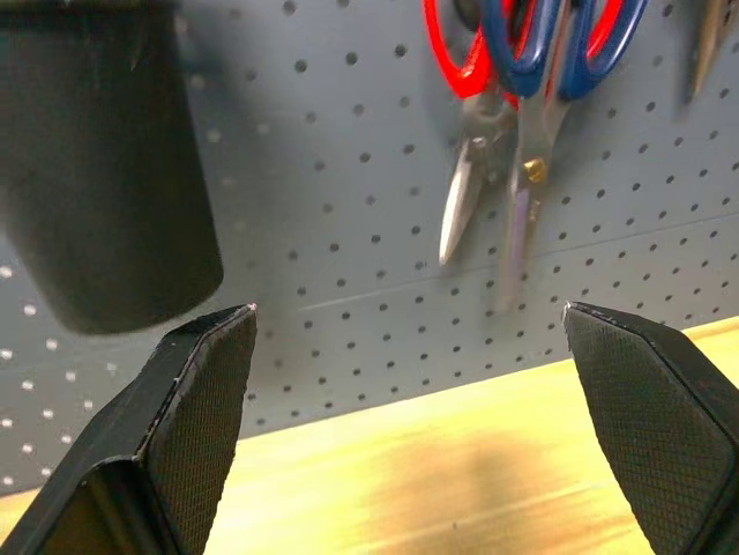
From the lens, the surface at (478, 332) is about 321 mm away.
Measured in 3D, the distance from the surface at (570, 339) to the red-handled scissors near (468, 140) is 166 mm.
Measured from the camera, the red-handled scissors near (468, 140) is 243 mm away.
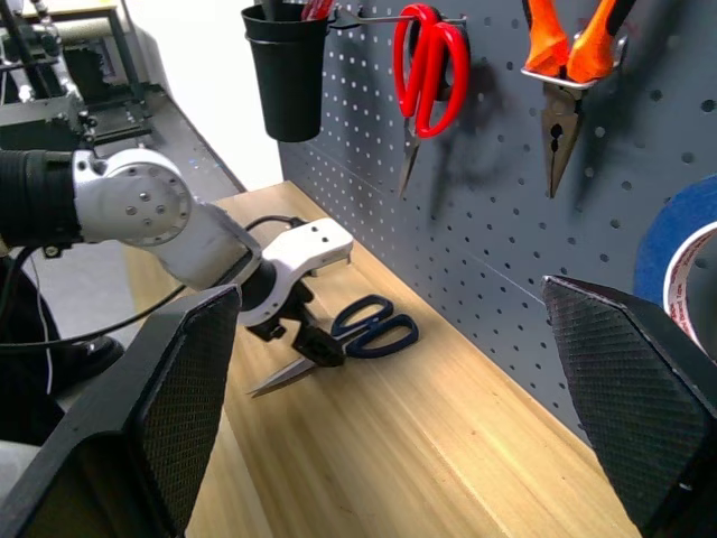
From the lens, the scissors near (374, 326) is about 467 mm away.
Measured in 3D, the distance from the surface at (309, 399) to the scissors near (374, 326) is 105 mm.
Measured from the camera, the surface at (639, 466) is 71 mm away.
